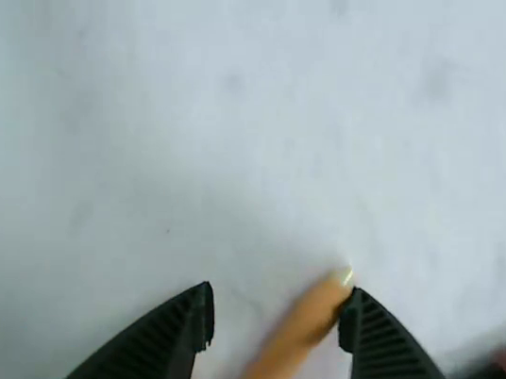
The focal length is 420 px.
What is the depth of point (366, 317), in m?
0.12
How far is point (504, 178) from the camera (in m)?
0.14
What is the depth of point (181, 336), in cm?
11.0
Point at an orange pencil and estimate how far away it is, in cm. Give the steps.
Position in the image: (278, 358)
Edges: (257, 352), (291, 378)
Apparent span = sqrt((291 - 257)^2 + (378 - 352)^2) = 43 px
Real span ≈ 1.5 cm
Depth = focal length * real span / apparent span = 420 * 1.5 / 43 = 14.7 cm
